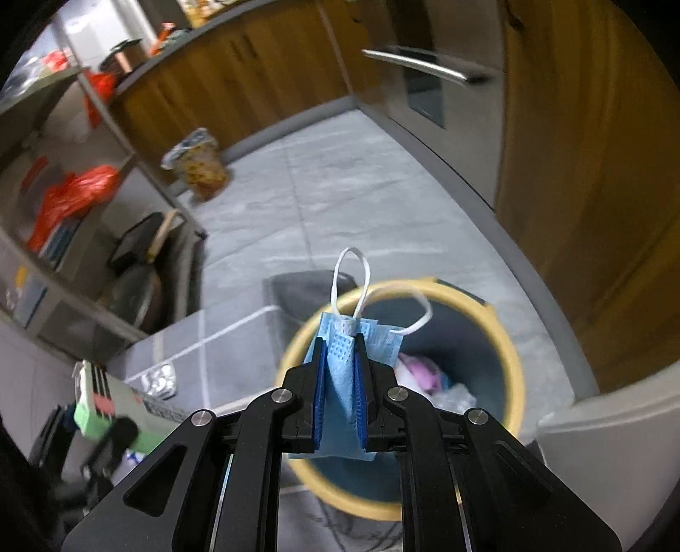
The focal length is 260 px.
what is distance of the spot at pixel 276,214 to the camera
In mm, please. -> 870 mm
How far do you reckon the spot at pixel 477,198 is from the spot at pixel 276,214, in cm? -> 63.9 cm
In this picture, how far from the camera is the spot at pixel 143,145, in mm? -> 960 mm
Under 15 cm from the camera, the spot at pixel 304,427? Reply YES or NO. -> YES
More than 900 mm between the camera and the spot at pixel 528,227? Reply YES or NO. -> NO
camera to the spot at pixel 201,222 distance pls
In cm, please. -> 102.6 cm
